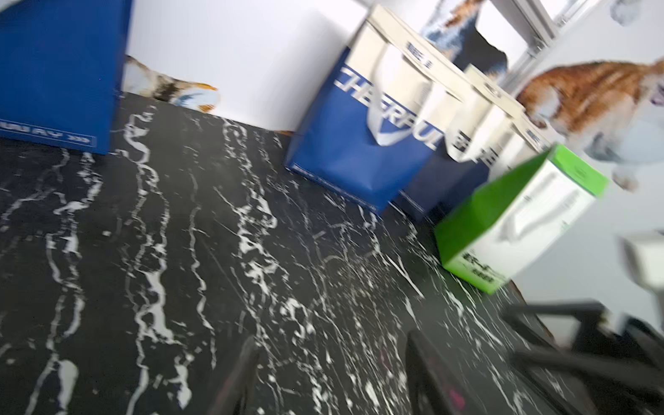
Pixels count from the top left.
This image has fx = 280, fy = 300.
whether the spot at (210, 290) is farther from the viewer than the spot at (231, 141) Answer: No
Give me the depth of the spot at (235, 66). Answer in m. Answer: Approx. 0.436 metres
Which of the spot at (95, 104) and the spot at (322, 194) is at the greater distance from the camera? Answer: The spot at (322, 194)
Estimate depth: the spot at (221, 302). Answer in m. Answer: Approx. 0.275 metres
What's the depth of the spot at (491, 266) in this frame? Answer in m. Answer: Approx. 0.516 metres
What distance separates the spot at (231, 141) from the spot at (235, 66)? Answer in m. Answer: Approx. 0.115 metres
